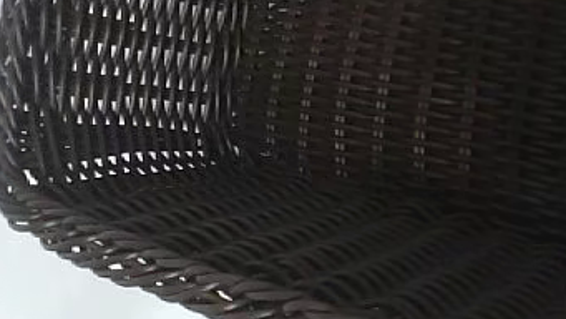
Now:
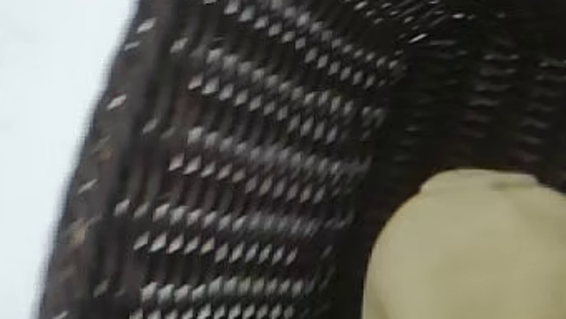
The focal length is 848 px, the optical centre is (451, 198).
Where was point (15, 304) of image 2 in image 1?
hidden
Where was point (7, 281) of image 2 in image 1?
hidden
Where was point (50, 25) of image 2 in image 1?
out of view
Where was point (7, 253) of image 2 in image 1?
hidden
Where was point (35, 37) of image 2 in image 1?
out of view
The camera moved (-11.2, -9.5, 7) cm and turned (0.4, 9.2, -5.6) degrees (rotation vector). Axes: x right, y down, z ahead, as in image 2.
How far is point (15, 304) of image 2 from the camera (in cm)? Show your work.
Same point in image 1: hidden, so can't triangulate
Estimated depth ≈ 33.4 cm
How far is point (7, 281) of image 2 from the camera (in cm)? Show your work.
Same point in image 1: hidden, so can't triangulate
Estimated depth ≈ 33.8 cm
